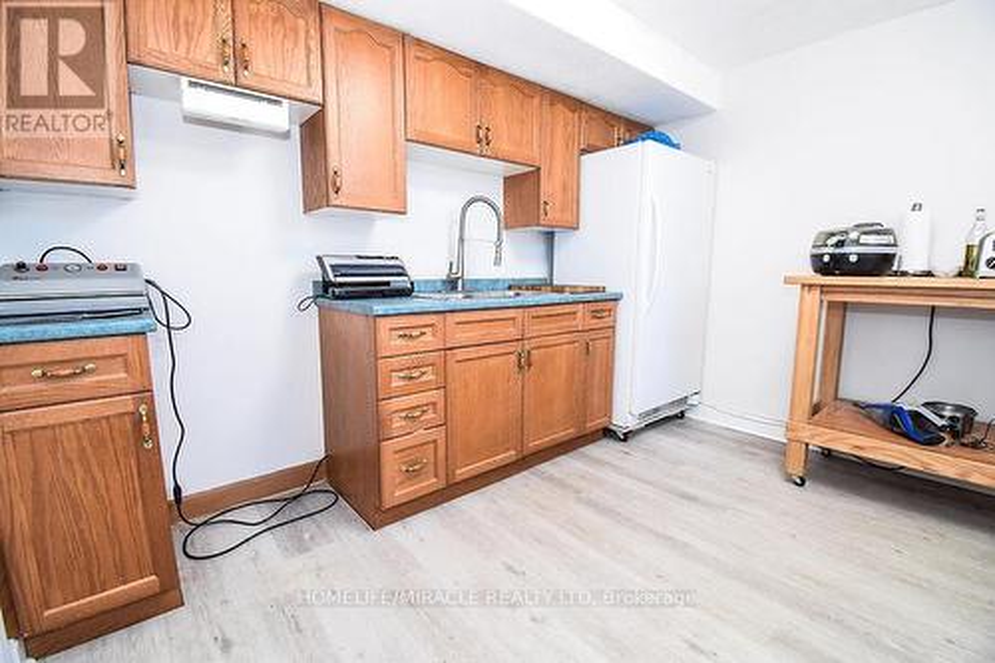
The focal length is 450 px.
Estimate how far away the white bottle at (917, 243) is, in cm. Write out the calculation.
Edges: (916, 202), (915, 275)
Actual span ≈ 33.5 cm
Apparent span = sqrt((916 - 915)^2 + (275 - 202)^2) = 73 px
Distance from the camera = focal length * actual span / apparent span = 450 * 33.5 / 73 = 206.5 cm
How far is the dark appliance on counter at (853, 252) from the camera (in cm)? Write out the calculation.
Edges: (810, 249), (897, 249)
Actual span ≈ 38.5 cm
Apparent span = 897 - 810 = 87 px
Distance from the camera = focal length * actual span / apparent span = 450 * 38.5 / 87 = 199.1 cm
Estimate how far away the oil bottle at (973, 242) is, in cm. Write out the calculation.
Edges: (982, 208), (965, 277)
Actual span ≈ 30.5 cm
Apparent span = sqrt((982 - 965)^2 + (277 - 208)^2) = 71 px
Distance from the camera = focal length * actual span / apparent span = 450 * 30.5 / 71 = 193.3 cm
